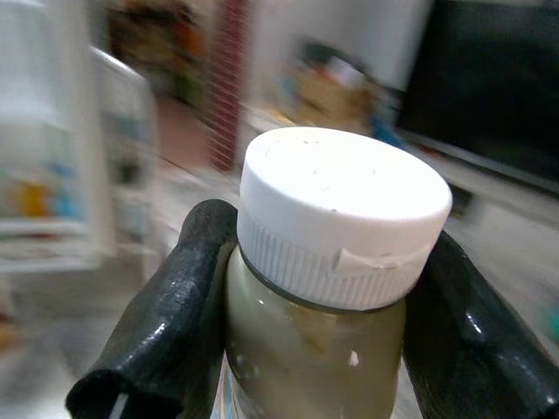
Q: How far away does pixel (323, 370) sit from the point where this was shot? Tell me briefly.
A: Somewhere near 64 millimetres.
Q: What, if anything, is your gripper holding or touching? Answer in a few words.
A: A container with a white lid
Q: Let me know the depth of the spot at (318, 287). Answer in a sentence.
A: Its depth is about 59 millimetres.
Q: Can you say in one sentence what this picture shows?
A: A black two-fingered gripper is around a container with a white lid, with a blurry room and a large dark screen in the background.
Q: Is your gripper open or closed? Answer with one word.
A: Closed
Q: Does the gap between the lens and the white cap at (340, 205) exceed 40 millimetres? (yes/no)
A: Yes
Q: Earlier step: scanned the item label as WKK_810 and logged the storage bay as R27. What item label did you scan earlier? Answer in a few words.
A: WKK_810
